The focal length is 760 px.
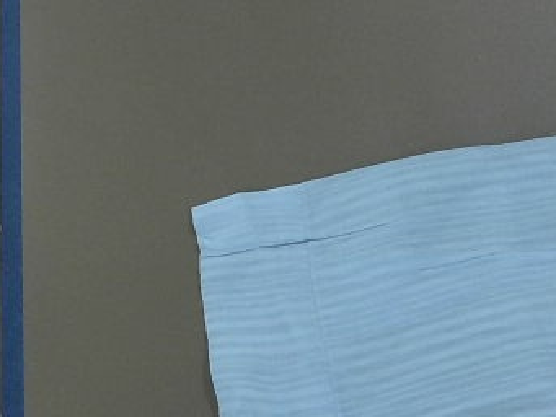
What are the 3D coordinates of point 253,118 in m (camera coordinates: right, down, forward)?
(-0.011, -0.042, 0.350)

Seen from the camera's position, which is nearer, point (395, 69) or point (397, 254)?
point (397, 254)

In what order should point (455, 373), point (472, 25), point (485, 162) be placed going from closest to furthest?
point (455, 373) < point (485, 162) < point (472, 25)

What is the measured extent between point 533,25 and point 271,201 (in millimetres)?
150

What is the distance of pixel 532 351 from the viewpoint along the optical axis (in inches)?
12.54

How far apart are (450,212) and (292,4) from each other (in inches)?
4.93

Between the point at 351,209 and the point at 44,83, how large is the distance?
0.157m

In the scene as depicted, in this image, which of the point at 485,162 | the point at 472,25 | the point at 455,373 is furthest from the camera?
the point at 472,25

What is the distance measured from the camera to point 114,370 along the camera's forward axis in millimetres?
316

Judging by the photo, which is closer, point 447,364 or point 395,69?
point 447,364

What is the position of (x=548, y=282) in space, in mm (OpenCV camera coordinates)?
(111, 31, 327)

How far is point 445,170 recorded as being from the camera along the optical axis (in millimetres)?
340

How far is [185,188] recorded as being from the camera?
34.0cm

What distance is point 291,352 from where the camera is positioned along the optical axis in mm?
317

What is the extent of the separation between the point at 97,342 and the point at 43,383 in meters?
0.028

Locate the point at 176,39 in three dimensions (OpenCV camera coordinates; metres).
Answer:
(-0.049, -0.082, 0.362)

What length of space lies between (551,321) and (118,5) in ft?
0.800

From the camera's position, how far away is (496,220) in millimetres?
335

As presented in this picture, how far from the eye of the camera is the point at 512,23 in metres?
0.365

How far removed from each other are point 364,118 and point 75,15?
0.150m

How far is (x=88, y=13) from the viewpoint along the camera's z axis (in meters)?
0.366

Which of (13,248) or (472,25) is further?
(472,25)

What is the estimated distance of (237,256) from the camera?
0.329m
